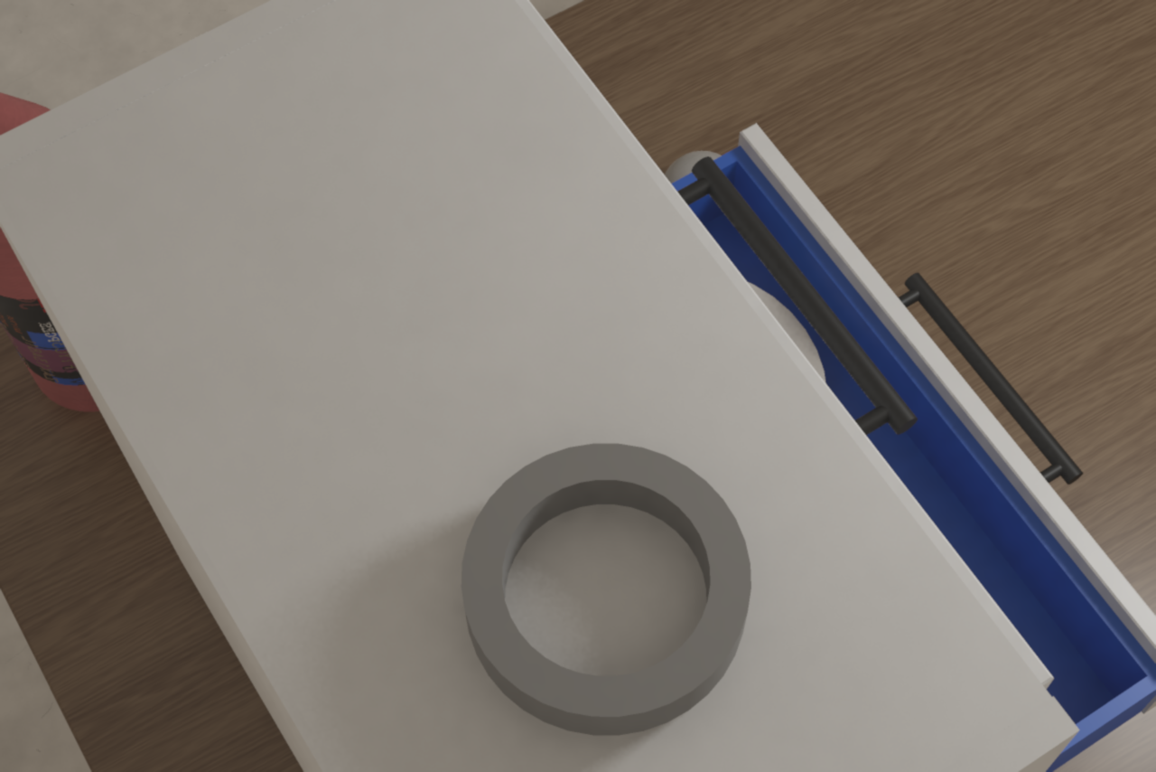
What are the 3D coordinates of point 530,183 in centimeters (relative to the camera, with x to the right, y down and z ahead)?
(-2.0, -8.5, 80.0)

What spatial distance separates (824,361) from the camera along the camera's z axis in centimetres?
115.9

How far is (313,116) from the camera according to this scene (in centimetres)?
81.5

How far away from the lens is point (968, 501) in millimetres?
1107

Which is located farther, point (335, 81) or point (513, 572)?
point (335, 81)

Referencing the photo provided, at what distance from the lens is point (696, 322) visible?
0.770 metres

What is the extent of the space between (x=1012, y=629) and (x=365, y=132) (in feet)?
1.099

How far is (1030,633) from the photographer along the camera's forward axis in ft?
3.552

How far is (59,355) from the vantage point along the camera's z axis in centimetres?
119.2

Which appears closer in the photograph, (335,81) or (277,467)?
(277,467)

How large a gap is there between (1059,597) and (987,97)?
0.448m

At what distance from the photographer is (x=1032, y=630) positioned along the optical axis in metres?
1.083

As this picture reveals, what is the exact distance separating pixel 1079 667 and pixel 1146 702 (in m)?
0.046

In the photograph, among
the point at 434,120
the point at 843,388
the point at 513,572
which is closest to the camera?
the point at 513,572

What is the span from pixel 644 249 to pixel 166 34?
149.4 centimetres

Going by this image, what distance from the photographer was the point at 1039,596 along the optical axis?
1086mm

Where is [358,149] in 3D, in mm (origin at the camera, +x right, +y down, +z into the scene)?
(-93, -100, 807)

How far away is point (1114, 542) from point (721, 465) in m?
0.562

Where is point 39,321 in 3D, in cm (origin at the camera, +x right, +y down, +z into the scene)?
(-32.4, -3.9, 115.1)

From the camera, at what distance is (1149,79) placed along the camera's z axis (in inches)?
54.20

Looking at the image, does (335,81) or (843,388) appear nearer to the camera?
(335,81)

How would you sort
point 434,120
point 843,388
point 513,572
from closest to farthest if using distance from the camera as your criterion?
point 513,572
point 434,120
point 843,388

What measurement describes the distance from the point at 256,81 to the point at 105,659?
19.71 inches
